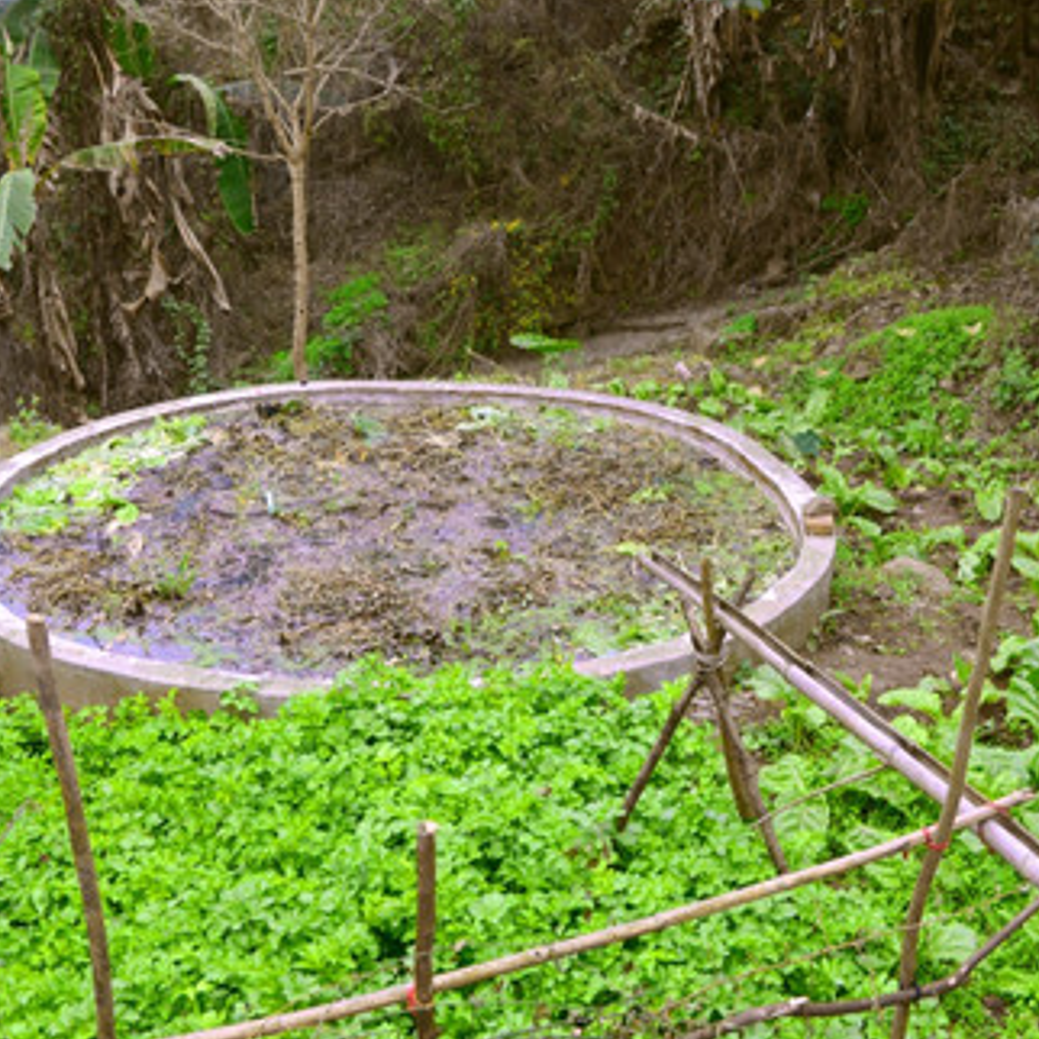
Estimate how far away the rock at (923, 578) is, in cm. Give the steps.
Edge pixels: (890, 560), (952, 593)
Real span: about 37.0 cm
Apparent span = sqrt((952 - 890)^2 + (593 - 560)^2) = 70 px
Focal length: about 1220 px
Depth = focal length * real span / apparent span = 1220 * 37.0 / 70 = 644.9 cm
